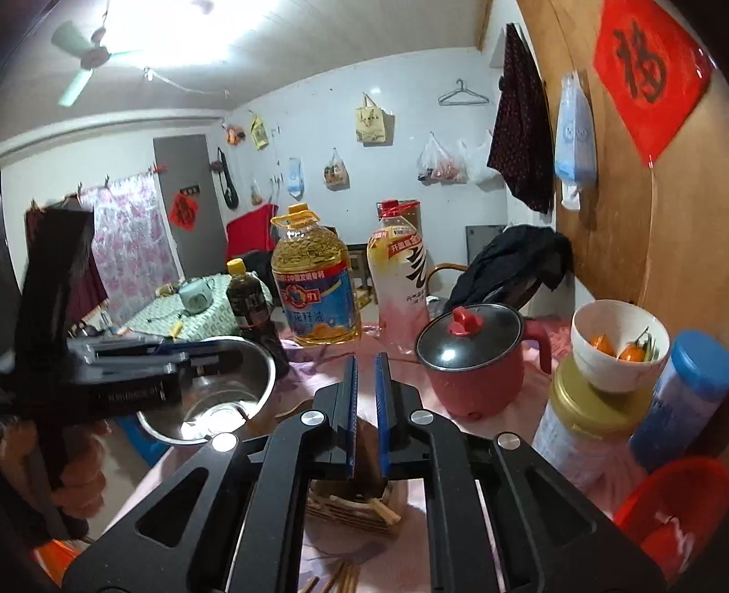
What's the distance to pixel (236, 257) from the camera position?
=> The scene depth at pixel (236, 257) is 8.7 feet.
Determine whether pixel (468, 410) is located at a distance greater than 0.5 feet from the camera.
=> yes
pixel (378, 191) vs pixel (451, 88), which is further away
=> Of pixel (378, 191) and pixel (451, 88), the one sitting further away is pixel (378, 191).
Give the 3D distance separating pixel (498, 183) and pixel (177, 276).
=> The actual distance between pixel (498, 183) and pixel (177, 276) is close to 10.0 feet.
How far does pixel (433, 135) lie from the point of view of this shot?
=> Along the camera's viewing axis, pixel (433, 135) is 6.7 feet out.
